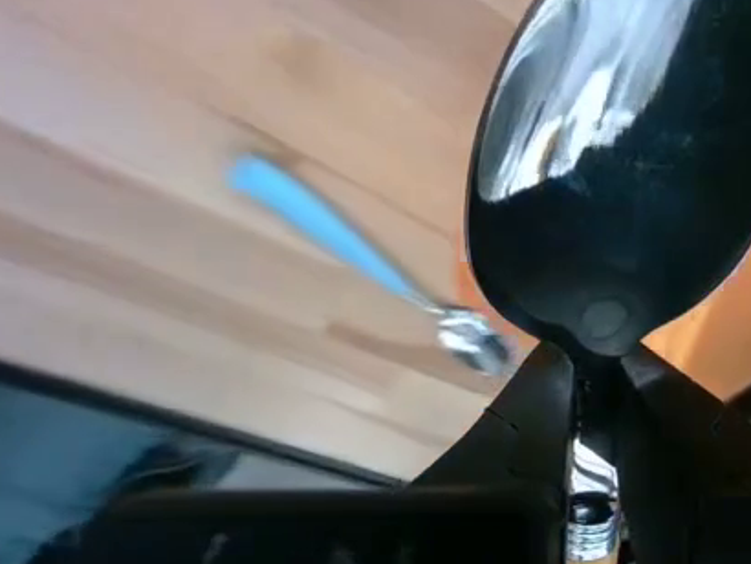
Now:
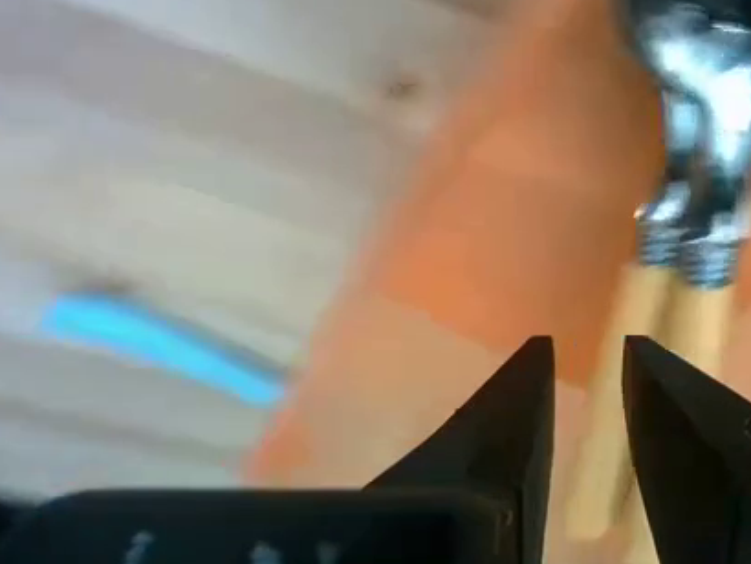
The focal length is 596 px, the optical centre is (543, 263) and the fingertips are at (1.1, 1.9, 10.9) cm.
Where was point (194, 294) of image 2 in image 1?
[340, 167]
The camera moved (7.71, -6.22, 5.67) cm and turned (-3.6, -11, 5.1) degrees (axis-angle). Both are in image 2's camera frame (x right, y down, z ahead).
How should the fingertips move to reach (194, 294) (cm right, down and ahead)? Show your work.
Match in image 1: (340, 167)
Lens distortion: small
Corrected for the turn = (340, 167) rotated by (3.6, 11, -5.1) degrees = (451, 146)
Shift in x = 451 - 194 = 257 px
Pixels from centre = 451 - 543 = -92 px
Depth = (focal length · move right - pixels from centre · move ahead) / shift = (596 · 7.71 - (-92) · 5.67) / 257 = (4595.16 - (-521.64)) / 257 = 5116.8 / 257 = 19.9 cm
Right of the camera ≈ -11.8 cm
Down from the camera ≈ 1.1 cm
Offset = (right, down, depth) - fingertips = (-11.8, 1.1, 19.9) - (1.1, 1.9, 10.9) = (-12.9, -0.8, 9.0) cm
Between the fingers? no
